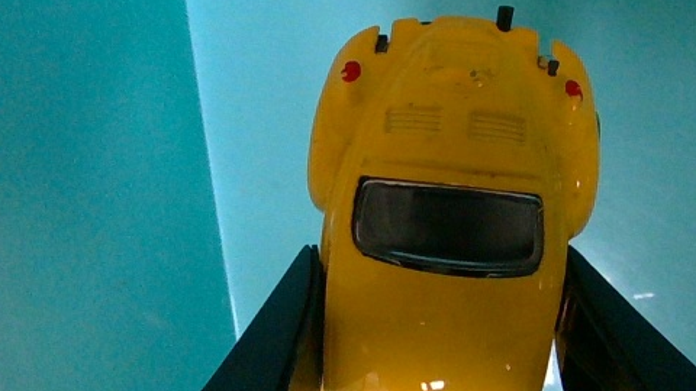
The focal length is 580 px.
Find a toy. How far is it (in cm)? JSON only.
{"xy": [447, 252], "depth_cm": 7.9}
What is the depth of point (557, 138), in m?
0.083
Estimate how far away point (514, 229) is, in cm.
7.9
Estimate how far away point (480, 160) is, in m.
0.080
